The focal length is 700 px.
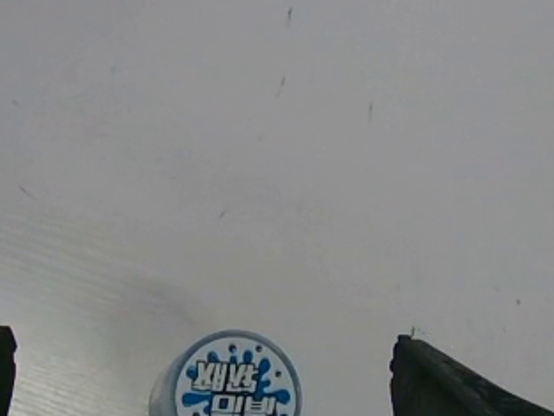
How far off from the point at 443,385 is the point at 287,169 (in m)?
0.343

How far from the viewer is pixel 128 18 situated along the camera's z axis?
45.4 centimetres

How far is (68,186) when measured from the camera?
401mm

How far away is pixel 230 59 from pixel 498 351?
25.7 cm

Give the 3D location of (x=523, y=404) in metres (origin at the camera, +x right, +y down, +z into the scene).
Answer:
(0.036, 0.029, 0.102)

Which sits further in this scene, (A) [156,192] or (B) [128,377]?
(A) [156,192]

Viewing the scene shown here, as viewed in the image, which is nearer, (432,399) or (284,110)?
(432,399)

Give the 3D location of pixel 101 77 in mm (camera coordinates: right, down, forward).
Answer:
(-109, -81, 433)

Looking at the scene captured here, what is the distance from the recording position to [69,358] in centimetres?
36.6

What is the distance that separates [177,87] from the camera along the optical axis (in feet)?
1.467

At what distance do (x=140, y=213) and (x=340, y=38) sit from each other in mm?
196

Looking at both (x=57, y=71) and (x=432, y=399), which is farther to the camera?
(x=57, y=71)

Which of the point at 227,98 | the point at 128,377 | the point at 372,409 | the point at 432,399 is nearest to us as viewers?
the point at 432,399

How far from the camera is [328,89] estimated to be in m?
0.481

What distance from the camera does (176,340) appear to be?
38.8 cm

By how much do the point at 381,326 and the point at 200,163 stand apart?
0.150 m

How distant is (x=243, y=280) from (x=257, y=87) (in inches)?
5.21

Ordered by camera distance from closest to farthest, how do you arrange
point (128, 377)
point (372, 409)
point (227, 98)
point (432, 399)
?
point (432, 399)
point (128, 377)
point (372, 409)
point (227, 98)

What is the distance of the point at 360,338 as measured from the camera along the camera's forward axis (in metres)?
0.423

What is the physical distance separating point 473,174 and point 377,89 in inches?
3.47

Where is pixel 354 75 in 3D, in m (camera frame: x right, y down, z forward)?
(0.052, -0.090, 0.492)

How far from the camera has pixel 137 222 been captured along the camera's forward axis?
406mm

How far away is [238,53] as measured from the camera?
470mm
